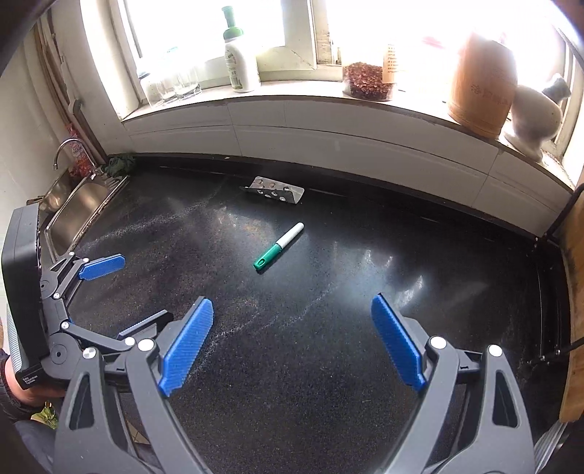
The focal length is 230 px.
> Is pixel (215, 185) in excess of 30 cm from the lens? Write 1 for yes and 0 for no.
1
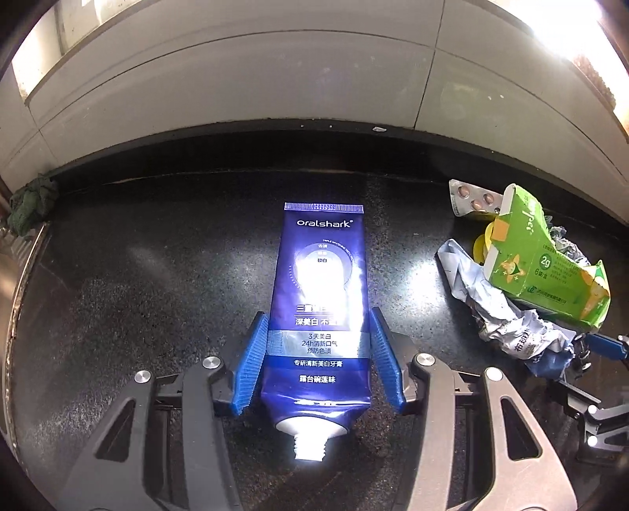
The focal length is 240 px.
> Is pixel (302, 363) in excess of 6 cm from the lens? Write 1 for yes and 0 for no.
1
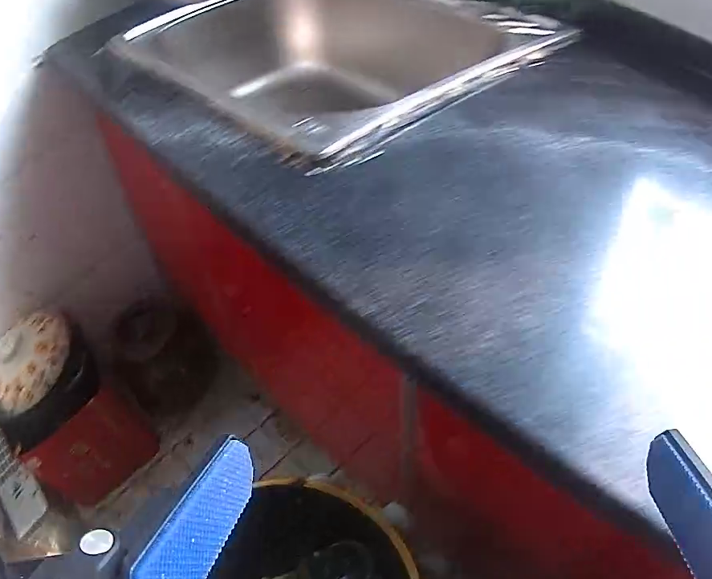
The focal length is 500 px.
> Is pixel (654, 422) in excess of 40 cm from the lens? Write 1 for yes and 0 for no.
0
